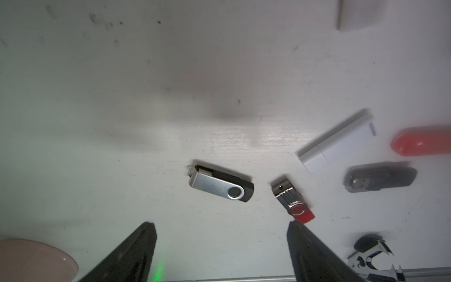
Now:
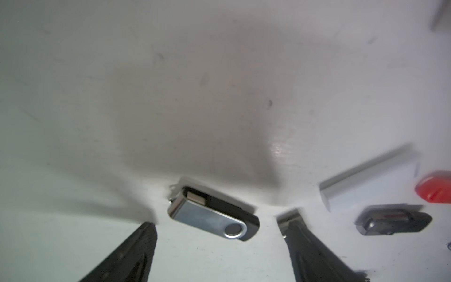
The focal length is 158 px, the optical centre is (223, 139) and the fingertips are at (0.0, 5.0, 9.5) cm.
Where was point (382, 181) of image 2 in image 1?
[344, 143]
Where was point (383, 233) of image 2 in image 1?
[370, 189]
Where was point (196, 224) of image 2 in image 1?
[207, 190]
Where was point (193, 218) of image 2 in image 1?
[205, 185]
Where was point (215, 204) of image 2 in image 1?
[219, 175]
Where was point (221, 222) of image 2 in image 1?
[224, 187]
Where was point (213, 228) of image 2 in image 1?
[220, 192]
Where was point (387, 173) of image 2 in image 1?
[346, 136]
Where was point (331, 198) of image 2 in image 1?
[305, 163]
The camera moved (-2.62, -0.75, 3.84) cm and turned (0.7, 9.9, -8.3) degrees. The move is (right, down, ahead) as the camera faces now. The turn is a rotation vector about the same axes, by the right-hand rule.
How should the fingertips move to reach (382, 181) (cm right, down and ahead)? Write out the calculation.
In image 1: (344, 143)
Lens distortion: small
With the camera's turn undone = (344, 143) rotated by (-0.7, -9.9, 8.3) degrees = (304, 158)
Parallax in x = 304 - 382 = -78 px
Pixels from centre = 304 - 223 = 81 px
Depth = (focal length · move right - pixels from centre · move ahead) / parallax = (158 · (-2.62) - 81 · 3.84) / (-78) = (-413.96 - 311.04) / (-78) = -725 / (-78) = 9.3 cm
Right of the camera ≈ 9.3 cm
Down from the camera ≈ 2.3 cm
From the fingertips = (right, down, depth) - fingertips = (9.3, 2.3, 9.3) - (0.0, 5.0, 9.5) = (9.3, -2.7, -0.2) cm
Would the fingertips close on that exact spot? no
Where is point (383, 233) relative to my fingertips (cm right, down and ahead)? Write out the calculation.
In image 1: (370, 189)
Lens distortion: small
With the camera's turn undone = (370, 189) rotated by (-0.7, -9.9, 8.3) degrees = (319, 201)
Parallax in x = 319 - 383 = -64 px
Pixels from centre = 319 - 223 = 96 px
Depth = (focal length · move right - pixels from centre · move ahead) / parallax = (158 · (-2.62) - 96 · 3.84) / (-64) = (-413.96 - 368.64) / (-64) = -782.6 / (-64) = 12.2 cm
Right of the camera ≈ 12.4 cm
Down from the camera ≈ 6.8 cm
From the fingertips = (right, down, depth) - fingertips = (12.4, 6.8, 12.2) - (0.0, 5.0, 9.5) = (12.4, 1.8, 2.7) cm
Would the fingertips close on that exact spot? no
